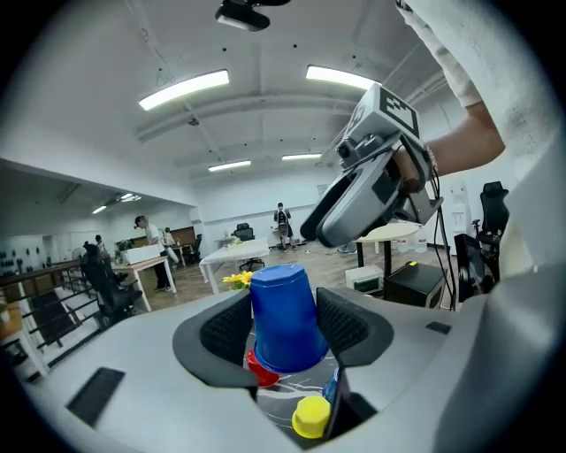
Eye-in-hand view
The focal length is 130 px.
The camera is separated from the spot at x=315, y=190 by 5.43 metres.
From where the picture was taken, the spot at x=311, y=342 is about 0.10 metres away.
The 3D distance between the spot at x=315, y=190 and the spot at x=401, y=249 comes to 3.88 metres.
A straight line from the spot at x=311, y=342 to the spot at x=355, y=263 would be 2.89 metres long.
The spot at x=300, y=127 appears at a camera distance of 3.33 metres.
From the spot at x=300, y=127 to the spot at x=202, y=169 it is 3.57 metres.
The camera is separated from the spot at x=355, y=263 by 2.50 metres.
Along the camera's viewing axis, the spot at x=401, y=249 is 2.34 metres out.
